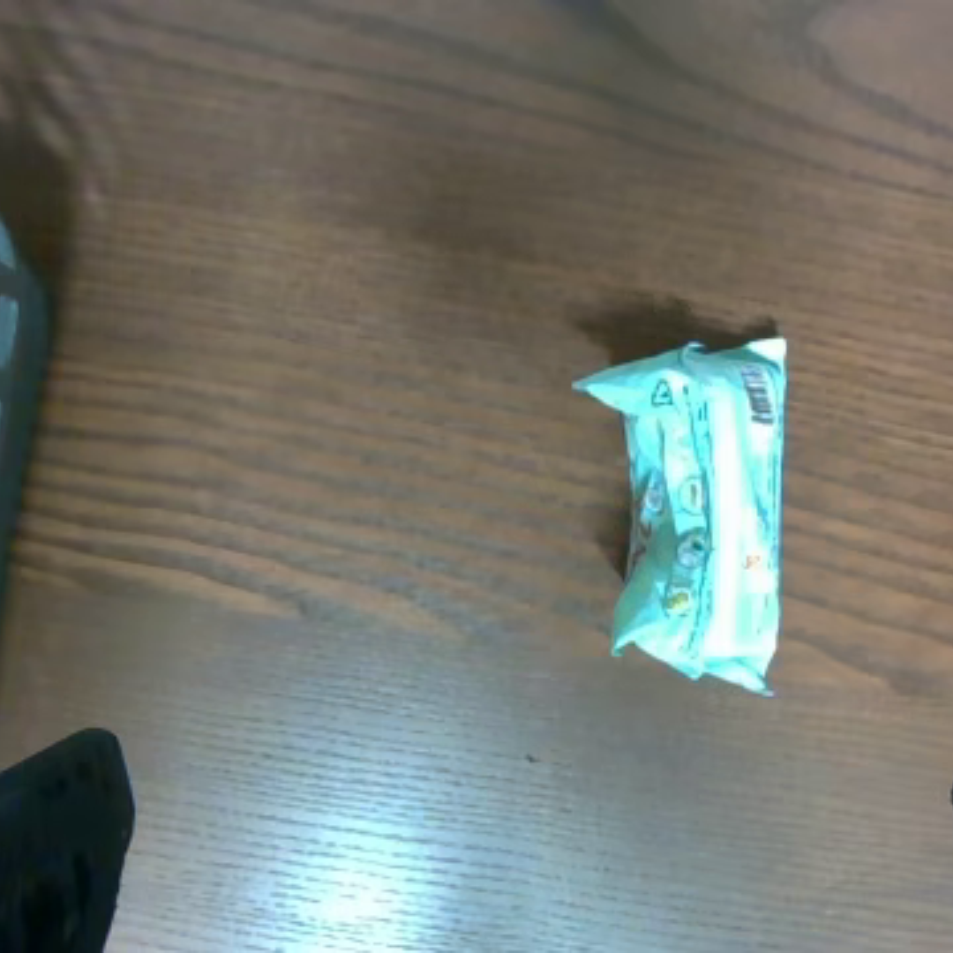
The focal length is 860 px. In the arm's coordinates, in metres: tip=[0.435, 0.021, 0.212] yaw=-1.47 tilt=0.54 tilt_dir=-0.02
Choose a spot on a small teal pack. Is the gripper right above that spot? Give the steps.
Small teal pack: pixel (697, 398)
Spot straight below the gripper: (485, 619)
Error right in the image ~ 0.066 m
Error up in the image ~ 0.076 m
Image right, in the arm's axes = (cos(yaw), sin(yaw)) = (cos(-1.47), sin(-1.47)) = (0.101, -0.995)
Image up, in the arm's axes = (-sin(yaw), cos(yaw)) = (0.995, 0.101)
Move = error right * image right + error up * image up = 0.066 * (0.101, -0.995) + 0.076 * (0.995, 0.101) = (0.082, -0.058) m
Goal = tip + move = (0.435, 0.021) + (0.082, -0.058) = (0.517, -0.037) m
Length of the move = sqrt(0.082**2 + (-0.058)**2) = 0.100 m
Lined up (within 0.02 m)? 0.100 >= 0.02, so no
